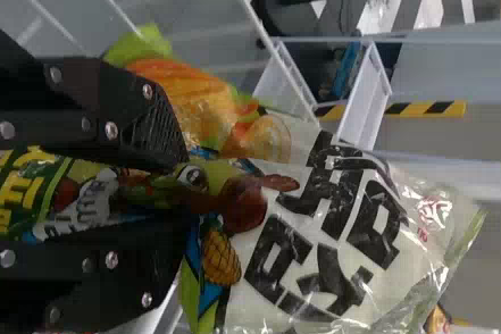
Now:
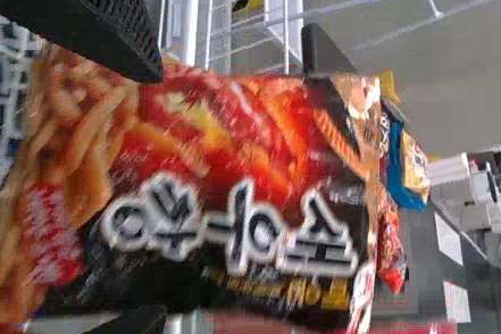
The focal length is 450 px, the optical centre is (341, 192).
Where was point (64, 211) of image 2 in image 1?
out of view
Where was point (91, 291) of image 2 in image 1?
out of view
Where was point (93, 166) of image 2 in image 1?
out of view
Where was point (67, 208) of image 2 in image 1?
out of view
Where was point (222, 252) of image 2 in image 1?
out of view
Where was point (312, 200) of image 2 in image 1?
out of view
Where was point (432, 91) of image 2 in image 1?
[480, 265]
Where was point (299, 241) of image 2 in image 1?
out of view
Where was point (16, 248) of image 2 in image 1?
out of view
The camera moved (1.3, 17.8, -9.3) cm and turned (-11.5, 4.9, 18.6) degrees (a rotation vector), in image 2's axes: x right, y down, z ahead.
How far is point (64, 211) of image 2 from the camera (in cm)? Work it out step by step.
In image 1: out of view, so can't triangulate
Depth by eye ≈ 21.3 cm
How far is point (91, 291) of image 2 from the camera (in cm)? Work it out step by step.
In image 1: out of view, so can't triangulate
Depth by eye ≈ 21.5 cm
